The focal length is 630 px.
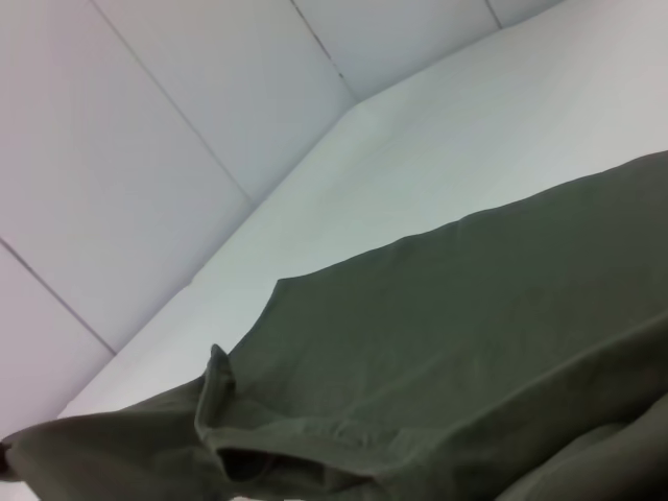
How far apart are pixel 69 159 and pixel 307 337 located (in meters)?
0.61

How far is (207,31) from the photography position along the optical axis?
47.16 inches

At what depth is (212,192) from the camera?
3.844 feet

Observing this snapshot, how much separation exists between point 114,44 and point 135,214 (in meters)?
0.29

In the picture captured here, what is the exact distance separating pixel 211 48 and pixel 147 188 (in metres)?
0.31

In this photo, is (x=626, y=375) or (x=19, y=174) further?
(x=19, y=174)

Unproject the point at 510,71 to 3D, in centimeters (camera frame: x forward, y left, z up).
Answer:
(90.3, -24.3, 25.8)

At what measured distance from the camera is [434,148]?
2.752 feet

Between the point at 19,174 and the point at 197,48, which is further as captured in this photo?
the point at 197,48

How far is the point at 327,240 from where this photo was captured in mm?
808

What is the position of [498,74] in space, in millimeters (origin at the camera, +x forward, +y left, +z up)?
(933, -232, 262)

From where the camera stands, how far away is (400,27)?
123.8 centimetres

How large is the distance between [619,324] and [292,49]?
1.10m

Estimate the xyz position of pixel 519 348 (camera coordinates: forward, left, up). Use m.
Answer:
(0.404, -0.114, -0.060)

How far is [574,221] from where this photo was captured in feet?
1.57

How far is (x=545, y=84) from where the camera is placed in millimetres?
778

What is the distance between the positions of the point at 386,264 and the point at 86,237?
59.7 centimetres

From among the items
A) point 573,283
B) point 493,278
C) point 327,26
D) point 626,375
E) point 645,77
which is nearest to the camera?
point 626,375

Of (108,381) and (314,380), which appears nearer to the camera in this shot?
(314,380)

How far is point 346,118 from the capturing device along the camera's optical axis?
1358 millimetres

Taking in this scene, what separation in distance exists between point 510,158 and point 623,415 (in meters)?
0.39

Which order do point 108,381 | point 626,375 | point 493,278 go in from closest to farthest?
point 626,375, point 493,278, point 108,381

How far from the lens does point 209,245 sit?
1.15 m
